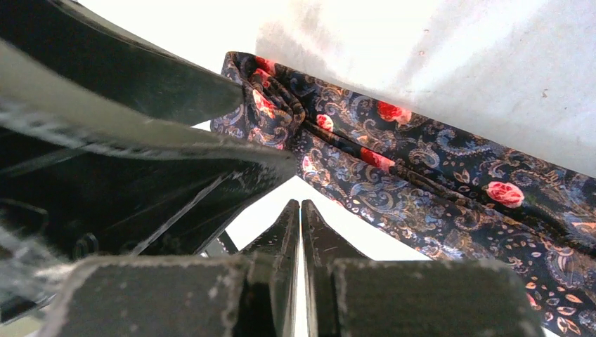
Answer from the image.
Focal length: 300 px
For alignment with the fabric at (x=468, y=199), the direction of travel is right.
